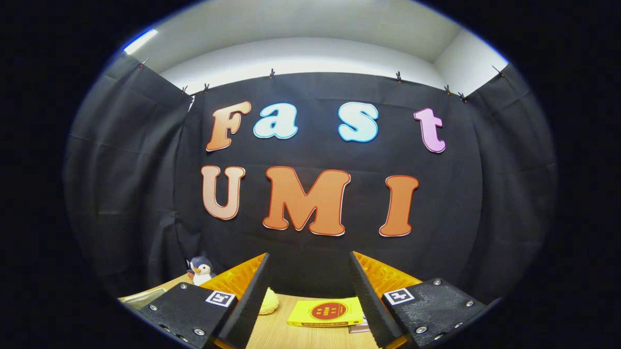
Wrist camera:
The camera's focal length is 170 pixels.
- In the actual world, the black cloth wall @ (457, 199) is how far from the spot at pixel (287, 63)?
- 53.1 in
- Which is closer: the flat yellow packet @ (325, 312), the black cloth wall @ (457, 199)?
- the flat yellow packet
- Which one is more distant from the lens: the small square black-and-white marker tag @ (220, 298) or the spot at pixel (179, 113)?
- the spot at pixel (179, 113)
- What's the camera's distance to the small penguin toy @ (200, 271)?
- 18.7 in
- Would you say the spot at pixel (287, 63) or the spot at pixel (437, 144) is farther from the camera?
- the spot at pixel (287, 63)
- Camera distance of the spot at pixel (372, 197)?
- 26.3 in
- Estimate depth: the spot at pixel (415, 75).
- 29.5 in
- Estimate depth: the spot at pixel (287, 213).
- 28.3 in
